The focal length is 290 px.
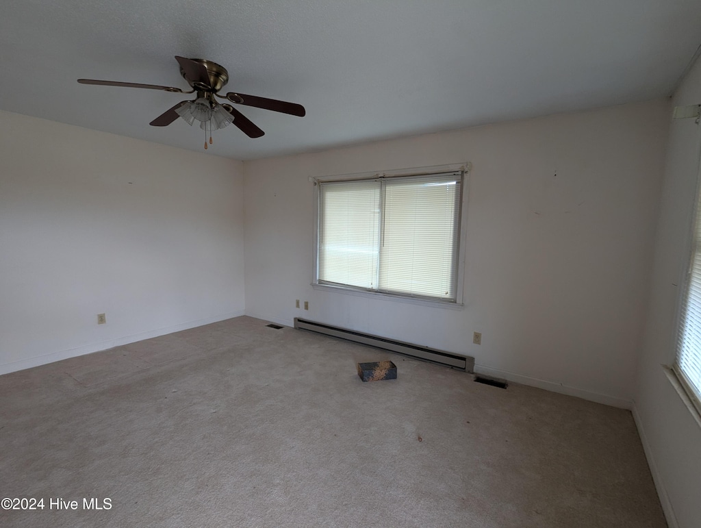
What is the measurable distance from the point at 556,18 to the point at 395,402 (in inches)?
101

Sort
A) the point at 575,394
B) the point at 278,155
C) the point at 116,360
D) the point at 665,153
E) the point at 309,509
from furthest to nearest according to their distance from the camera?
the point at 278,155, the point at 116,360, the point at 575,394, the point at 665,153, the point at 309,509

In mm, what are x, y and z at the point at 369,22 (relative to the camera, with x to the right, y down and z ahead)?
(92, -1179, 1436)

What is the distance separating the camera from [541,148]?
254 cm

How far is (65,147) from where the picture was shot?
2951 mm

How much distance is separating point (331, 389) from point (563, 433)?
172 cm

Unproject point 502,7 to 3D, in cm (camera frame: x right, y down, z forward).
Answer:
(68, -115, 132)

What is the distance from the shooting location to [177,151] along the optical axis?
150 inches

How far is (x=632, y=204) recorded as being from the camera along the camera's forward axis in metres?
2.25

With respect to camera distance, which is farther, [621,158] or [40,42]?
[621,158]

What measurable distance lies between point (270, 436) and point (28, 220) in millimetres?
3062

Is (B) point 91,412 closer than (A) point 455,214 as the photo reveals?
Yes

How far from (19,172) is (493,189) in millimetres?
4391

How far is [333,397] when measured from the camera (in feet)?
7.97

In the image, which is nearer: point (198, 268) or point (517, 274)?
point (517, 274)

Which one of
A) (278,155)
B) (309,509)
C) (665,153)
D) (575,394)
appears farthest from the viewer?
(278,155)

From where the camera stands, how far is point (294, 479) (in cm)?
161

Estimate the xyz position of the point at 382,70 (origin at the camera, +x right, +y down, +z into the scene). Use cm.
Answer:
(20, -122, 186)

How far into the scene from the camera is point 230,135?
3.18 metres

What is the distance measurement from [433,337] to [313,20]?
112 inches

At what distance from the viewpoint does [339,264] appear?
3.79 meters

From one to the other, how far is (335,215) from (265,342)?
181cm

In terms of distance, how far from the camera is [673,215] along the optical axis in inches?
71.9
